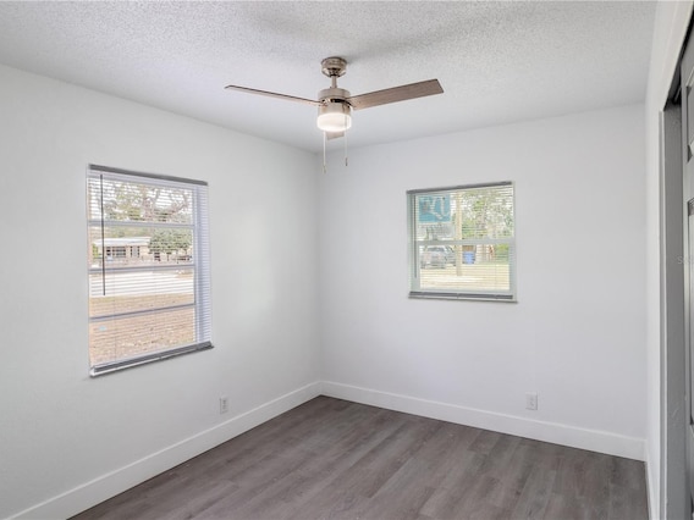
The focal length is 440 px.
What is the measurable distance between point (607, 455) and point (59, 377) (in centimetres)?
385

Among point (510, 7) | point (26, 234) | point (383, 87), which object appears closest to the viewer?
point (510, 7)

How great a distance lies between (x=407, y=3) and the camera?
6.24ft

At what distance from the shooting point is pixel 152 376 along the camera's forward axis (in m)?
3.09

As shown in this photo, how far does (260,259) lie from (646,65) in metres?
3.14

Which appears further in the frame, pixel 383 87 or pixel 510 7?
pixel 383 87

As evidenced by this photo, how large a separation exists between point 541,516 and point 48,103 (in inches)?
150

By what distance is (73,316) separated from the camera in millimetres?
2643

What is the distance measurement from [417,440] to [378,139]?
271cm

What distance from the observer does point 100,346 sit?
2.82 m

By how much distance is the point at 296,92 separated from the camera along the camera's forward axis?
9.43 ft

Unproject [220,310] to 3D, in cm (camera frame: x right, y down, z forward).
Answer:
(-107, 43, 364)

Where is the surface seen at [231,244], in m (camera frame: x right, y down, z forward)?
(-1.00, -0.13, 3.76)

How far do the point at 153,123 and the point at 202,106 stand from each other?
374mm

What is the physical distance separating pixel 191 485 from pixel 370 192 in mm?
2979

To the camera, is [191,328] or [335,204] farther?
[335,204]

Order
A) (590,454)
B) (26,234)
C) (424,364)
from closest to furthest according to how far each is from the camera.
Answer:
(26,234), (590,454), (424,364)

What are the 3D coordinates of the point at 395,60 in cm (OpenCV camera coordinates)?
(27, -111, 246)

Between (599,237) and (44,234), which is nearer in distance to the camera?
(44,234)

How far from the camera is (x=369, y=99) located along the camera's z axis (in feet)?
7.58

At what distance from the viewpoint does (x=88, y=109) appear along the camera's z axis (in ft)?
8.95

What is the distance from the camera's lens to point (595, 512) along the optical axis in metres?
2.68

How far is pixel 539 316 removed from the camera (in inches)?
144
